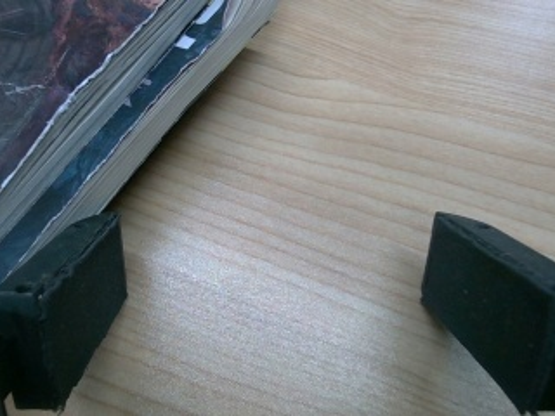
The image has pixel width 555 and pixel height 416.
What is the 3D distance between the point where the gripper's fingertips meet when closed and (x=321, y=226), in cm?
1.5

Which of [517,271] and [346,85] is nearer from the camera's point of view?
[517,271]

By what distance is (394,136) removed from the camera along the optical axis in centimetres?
13.1

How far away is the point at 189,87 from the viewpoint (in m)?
0.10

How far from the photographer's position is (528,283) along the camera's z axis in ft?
0.21

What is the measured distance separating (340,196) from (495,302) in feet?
0.18

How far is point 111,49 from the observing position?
90mm

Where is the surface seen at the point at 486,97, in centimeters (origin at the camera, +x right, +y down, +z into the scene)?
(7.5, -4.0, 14.2)

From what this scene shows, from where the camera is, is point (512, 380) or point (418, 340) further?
point (418, 340)

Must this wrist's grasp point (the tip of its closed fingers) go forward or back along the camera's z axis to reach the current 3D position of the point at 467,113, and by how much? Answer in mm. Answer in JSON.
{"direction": "forward", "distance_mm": 25}

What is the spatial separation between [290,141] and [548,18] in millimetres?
128

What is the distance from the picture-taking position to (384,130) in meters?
0.13

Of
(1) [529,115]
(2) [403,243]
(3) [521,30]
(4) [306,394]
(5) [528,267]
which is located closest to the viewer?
(5) [528,267]

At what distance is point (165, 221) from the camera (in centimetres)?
11.0

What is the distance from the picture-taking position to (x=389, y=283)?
106mm

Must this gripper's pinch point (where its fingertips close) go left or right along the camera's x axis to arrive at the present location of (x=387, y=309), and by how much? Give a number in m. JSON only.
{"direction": "right", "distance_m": 0.031}

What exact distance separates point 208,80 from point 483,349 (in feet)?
0.31

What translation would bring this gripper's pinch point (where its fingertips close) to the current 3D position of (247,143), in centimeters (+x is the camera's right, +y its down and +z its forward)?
(-0.8, -2.8, 1.3)

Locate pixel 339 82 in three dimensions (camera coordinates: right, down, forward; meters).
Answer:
(0.022, -0.046, 0.142)

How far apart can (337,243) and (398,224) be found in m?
0.02

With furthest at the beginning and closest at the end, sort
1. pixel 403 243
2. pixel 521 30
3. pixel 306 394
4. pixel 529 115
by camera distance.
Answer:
pixel 521 30 > pixel 529 115 > pixel 403 243 > pixel 306 394

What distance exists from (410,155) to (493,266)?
0.205 ft

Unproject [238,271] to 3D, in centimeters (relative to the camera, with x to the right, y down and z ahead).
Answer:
(-1.1, 1.8, 10.4)

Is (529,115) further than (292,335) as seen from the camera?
Yes

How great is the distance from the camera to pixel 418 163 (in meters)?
0.13

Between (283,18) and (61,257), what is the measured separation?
13.6 cm

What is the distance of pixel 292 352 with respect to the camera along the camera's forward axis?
95 mm
